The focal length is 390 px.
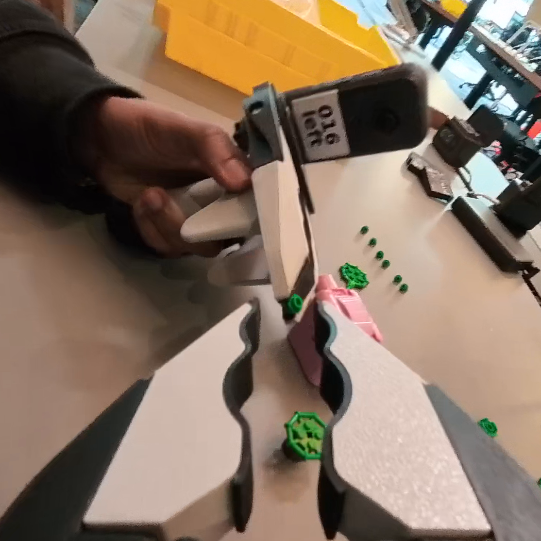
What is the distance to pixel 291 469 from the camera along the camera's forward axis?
0.201 m

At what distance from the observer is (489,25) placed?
537.1 cm

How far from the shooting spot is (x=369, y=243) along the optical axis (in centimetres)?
41.2

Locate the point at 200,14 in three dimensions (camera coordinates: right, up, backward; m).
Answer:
(-0.072, 0.263, -0.482)

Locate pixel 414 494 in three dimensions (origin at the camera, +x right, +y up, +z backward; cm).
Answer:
(2.5, -3.9, -6.1)

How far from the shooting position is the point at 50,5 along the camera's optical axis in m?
1.754

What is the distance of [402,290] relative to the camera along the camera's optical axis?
0.372m

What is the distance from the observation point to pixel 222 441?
7.3cm

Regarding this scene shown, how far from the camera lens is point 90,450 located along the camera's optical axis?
0.237 feet

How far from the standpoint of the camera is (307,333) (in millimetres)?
252

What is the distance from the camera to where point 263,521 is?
6.90 inches
